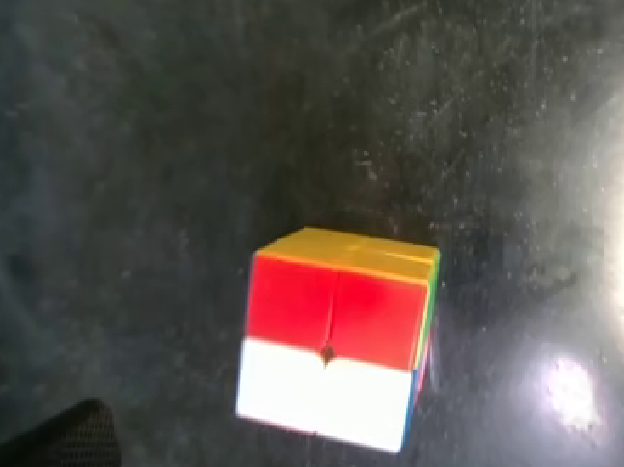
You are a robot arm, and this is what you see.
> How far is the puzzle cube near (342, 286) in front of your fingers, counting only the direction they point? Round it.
~6 centimeters
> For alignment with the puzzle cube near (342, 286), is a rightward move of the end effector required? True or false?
False
